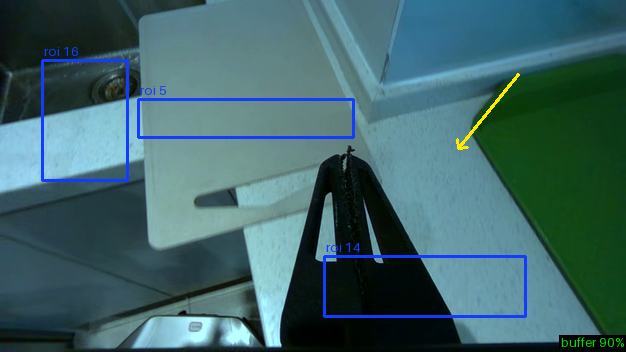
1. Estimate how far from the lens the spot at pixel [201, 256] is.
73.7 cm, roughly.
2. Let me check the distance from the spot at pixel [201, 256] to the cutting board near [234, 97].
Around 47.2 cm, point to point.
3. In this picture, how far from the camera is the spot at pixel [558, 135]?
Somewhere near 37.3 cm.
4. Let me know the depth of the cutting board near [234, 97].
Looks like 39.8 cm.
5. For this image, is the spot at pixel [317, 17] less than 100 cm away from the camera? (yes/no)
Yes
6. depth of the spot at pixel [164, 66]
Roughly 42.3 cm from the viewpoint.
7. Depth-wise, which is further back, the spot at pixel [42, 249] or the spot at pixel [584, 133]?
I'd go with the spot at pixel [42, 249].
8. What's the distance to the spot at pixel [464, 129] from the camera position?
38.1 cm, roughly.
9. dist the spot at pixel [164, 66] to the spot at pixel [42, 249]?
About 35.2 cm.
